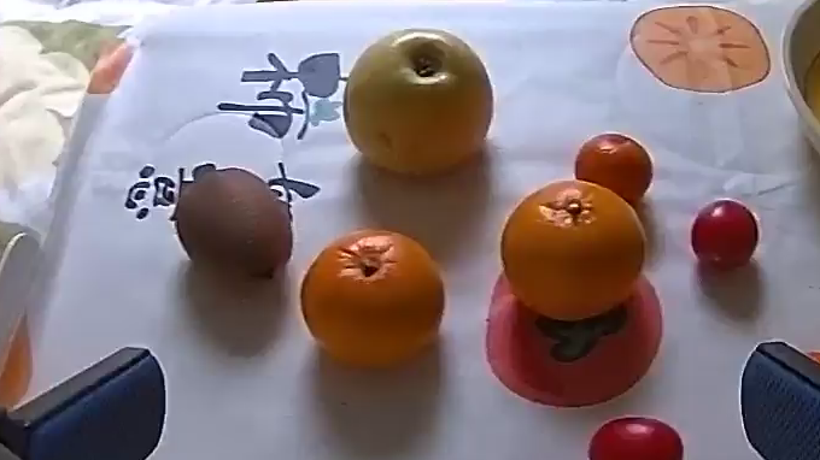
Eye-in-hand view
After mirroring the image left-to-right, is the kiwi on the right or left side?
right

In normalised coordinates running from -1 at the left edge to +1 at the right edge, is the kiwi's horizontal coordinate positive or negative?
negative

